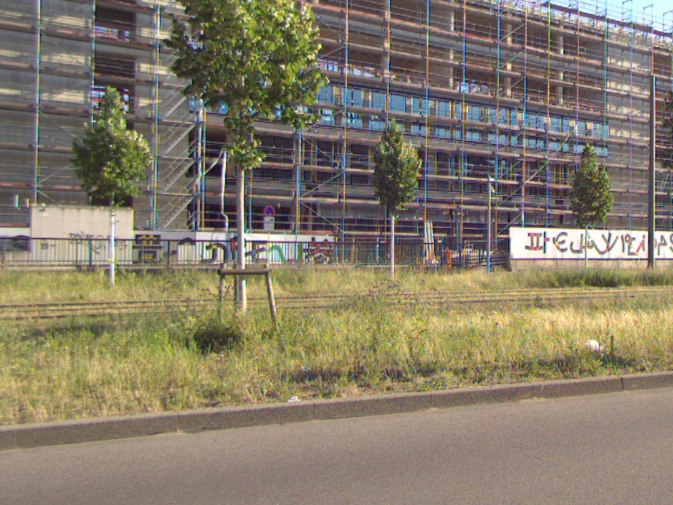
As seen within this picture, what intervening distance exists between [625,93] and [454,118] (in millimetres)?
19088

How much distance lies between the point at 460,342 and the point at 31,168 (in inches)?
1502

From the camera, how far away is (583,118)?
57364 mm

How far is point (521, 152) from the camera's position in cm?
5418

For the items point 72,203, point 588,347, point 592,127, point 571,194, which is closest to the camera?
point 588,347

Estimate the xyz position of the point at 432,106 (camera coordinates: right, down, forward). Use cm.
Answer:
(715, -1035, 5149)

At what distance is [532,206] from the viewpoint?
5489 cm

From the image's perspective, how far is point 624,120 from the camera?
2341 inches

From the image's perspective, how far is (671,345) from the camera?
8.02 metres

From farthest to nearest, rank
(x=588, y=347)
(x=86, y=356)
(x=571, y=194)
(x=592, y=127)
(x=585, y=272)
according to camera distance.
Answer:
1. (x=592, y=127)
2. (x=571, y=194)
3. (x=585, y=272)
4. (x=86, y=356)
5. (x=588, y=347)

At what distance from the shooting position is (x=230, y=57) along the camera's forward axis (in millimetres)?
9577

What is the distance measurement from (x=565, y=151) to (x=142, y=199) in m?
33.1

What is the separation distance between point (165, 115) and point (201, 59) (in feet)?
113

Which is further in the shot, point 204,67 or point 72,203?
point 72,203

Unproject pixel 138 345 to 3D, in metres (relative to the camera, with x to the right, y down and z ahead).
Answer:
(-2.21, 1.02, 8.68)

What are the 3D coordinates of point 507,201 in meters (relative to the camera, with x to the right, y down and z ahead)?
(13.46, -3.83, 54.02)

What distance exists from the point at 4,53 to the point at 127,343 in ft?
124

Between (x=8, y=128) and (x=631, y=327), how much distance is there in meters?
39.2

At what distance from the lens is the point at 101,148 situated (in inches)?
917

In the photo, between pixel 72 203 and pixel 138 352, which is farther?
pixel 72 203

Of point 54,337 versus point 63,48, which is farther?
point 63,48

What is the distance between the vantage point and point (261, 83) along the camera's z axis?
9.73m

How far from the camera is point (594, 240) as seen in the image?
49332 millimetres
